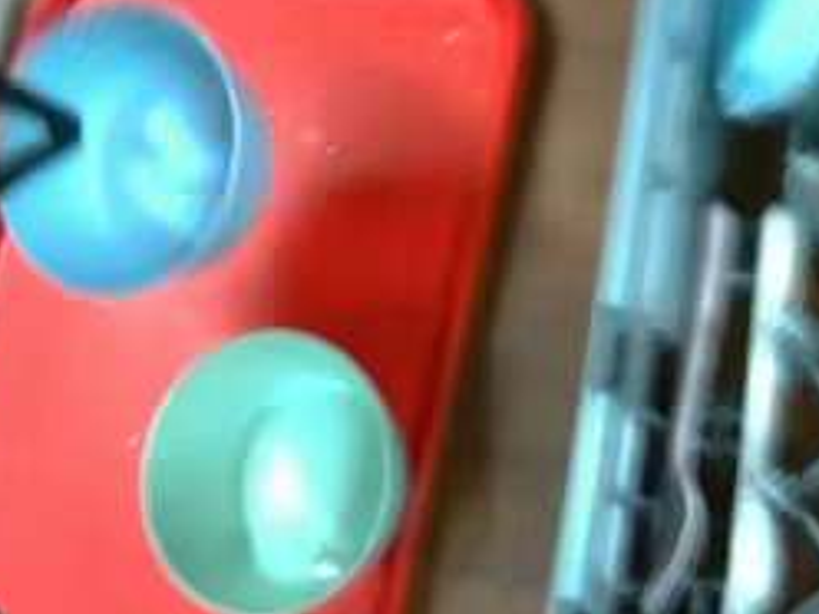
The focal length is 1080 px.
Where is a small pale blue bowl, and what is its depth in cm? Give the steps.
Location: (143, 199)
Edges: (135, 8), (135, 288)
Span in the image = 288 - 8 = 280 px
True span: about 11.6 cm
Distance = focal length * true span / span in the image = 1080 * 11.6 / 280 = 44.7 cm
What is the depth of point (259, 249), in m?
0.527
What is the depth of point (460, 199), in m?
0.494
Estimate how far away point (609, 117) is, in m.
0.482
